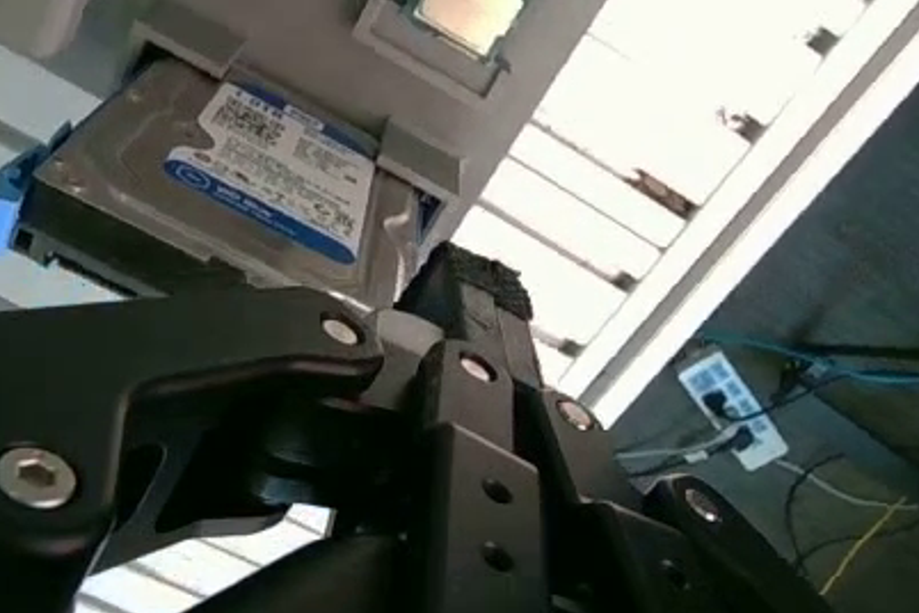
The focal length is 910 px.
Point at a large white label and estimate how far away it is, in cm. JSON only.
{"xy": [282, 168], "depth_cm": 28.3}
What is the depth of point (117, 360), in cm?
9.2
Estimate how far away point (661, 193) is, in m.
0.373
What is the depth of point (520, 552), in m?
0.089
